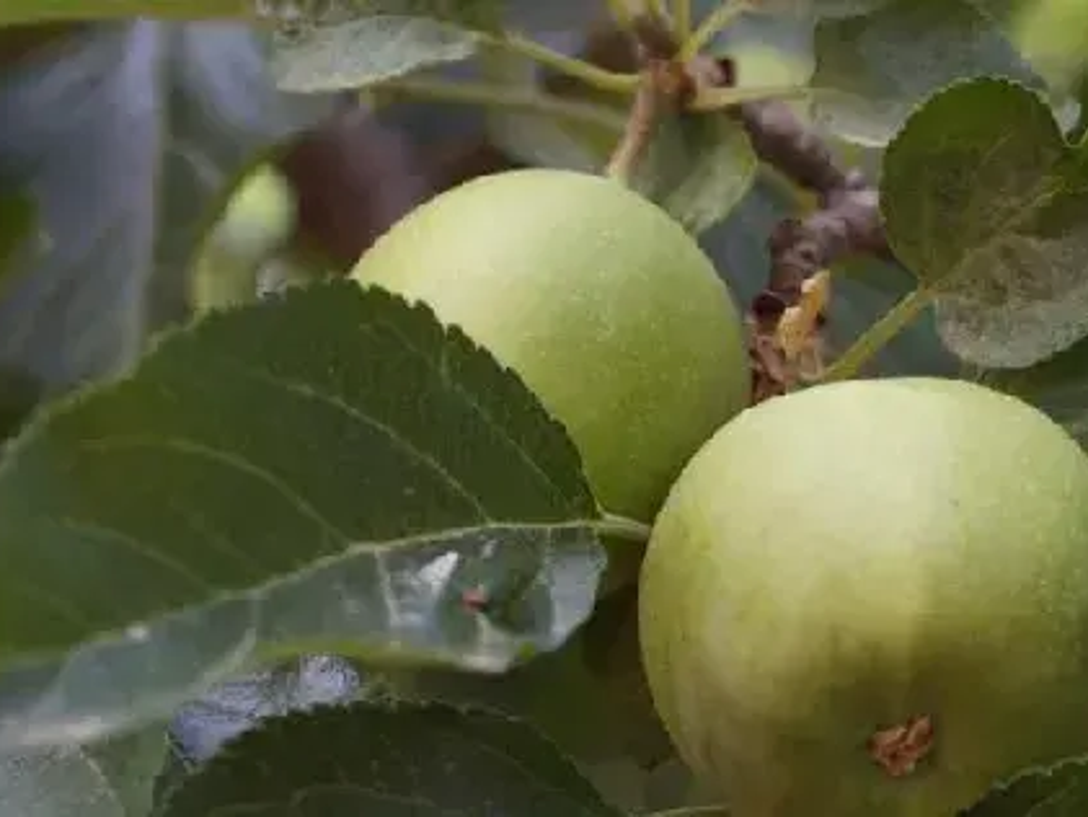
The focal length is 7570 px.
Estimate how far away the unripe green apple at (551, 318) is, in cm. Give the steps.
Opposite edges: (435, 195), (706, 440)
True size ~ 4.1 cm
Apparent size = sqrt((706 - 435)**2 + (440 - 195)**2) = 365 px
Depth = focal length * true size / apparent size = 7570 * 4.1 / 365 = 85.0 cm
